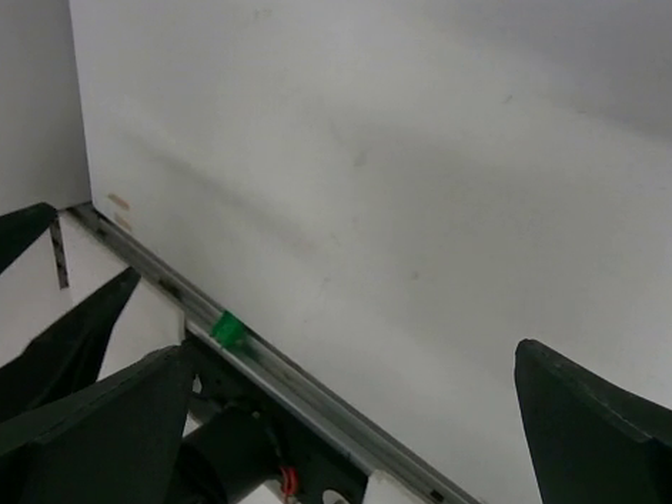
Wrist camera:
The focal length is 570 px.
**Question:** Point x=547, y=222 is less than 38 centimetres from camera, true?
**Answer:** yes

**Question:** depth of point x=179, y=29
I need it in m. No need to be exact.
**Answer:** I'd say 0.35 metres.

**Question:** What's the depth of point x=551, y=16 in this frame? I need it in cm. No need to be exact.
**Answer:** About 20 centimetres from the camera.

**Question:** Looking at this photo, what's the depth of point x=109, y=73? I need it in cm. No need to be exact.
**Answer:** Roughly 42 centimetres.

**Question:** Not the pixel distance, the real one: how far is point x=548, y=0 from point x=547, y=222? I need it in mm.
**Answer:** Close to 84 millimetres.

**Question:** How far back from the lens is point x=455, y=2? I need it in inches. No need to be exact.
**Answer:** I'd estimate 9 inches.

